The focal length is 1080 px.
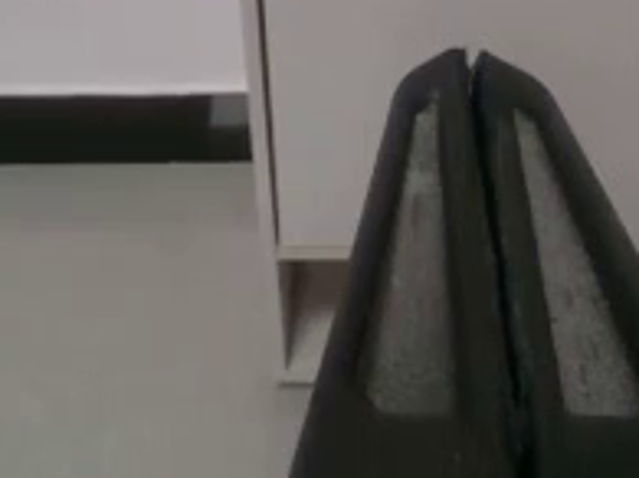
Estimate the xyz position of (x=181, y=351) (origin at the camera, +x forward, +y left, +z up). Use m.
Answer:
(0.801, 0.099, -0.080)

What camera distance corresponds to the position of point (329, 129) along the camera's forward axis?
1.949ft

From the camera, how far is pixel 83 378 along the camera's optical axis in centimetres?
79.0

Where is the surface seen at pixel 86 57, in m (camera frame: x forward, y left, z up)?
(0.868, 0.187, 0.147)

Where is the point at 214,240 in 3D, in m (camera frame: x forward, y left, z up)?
(0.870, 0.083, 0.000)

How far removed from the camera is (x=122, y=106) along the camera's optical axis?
2.919 feet

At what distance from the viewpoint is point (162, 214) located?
887 millimetres

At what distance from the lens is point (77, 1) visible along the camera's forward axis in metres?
0.835

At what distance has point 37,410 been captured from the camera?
77.5 centimetres

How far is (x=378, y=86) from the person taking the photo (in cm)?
57.2

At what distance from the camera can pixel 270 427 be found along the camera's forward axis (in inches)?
29.74

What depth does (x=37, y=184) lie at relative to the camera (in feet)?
3.004
